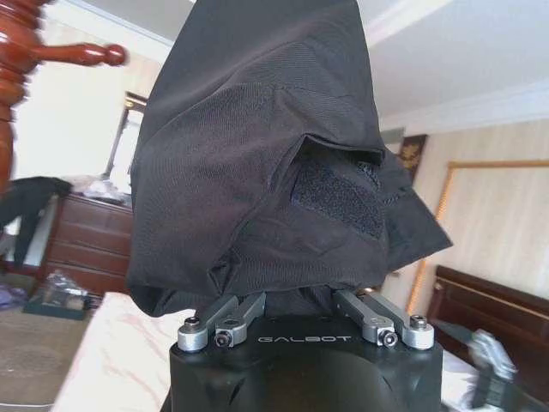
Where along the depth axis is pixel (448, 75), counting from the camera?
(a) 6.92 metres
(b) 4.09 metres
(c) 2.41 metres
(c)
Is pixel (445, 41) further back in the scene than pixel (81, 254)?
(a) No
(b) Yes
(a)
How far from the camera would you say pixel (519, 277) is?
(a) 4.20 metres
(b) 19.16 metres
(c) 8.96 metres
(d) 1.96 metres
(d)
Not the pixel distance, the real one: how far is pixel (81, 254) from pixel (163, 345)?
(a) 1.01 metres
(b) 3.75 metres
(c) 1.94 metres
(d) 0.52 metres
(c)
